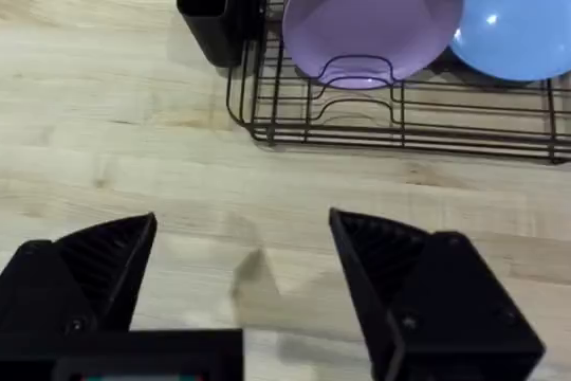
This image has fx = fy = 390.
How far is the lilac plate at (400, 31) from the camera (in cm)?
41.2
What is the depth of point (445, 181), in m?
0.441
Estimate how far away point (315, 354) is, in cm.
40.9
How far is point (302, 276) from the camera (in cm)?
43.1
